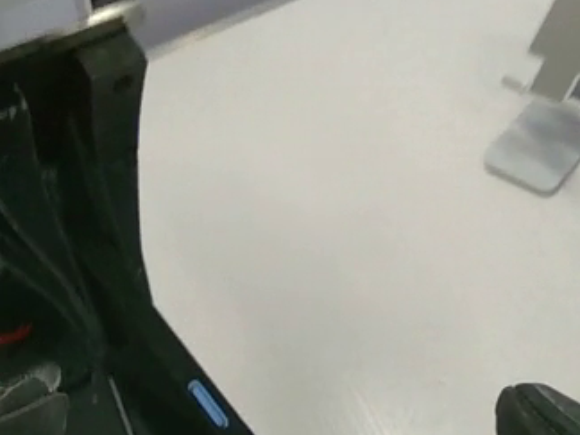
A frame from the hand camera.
measured depth of point [511, 67] (inches): 28.6
point [269, 165] distance to camera (inches): 27.6
the held phone at [204, 434]–point [269, 165] distance (inches): 18.1
depth of the held phone at [204, 434] (inches): 10.1
lens-to-point [407, 147] distance (inches): 27.1
farther one between point [235, 31] and point [99, 414]: point [235, 31]
